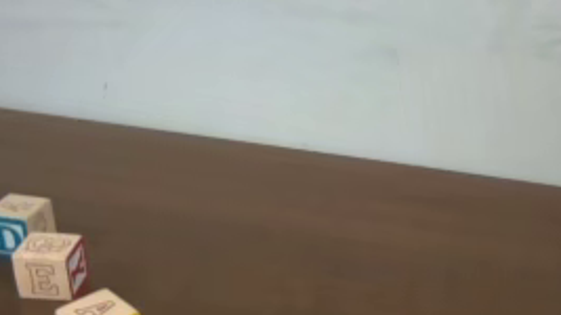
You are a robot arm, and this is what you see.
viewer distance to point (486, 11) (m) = 0.564
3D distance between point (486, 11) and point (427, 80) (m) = 0.078
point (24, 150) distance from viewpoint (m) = 0.639
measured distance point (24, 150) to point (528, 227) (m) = 0.438
